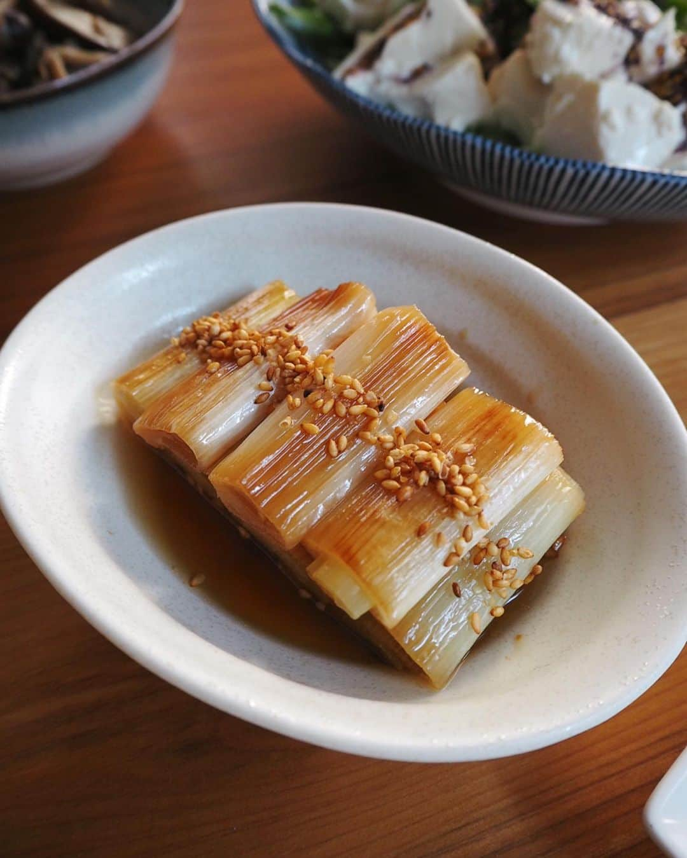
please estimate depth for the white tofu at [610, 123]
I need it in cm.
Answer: ~26.7 cm
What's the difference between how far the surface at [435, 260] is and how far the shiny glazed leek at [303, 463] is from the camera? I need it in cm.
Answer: ~4.2 cm
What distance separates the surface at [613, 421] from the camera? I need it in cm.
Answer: ~21.5 cm
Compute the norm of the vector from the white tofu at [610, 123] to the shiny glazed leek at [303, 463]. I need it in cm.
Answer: ~13.4 cm
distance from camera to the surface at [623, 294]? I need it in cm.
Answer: ~27.9 cm
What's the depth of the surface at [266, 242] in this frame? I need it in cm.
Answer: ~24.3 cm
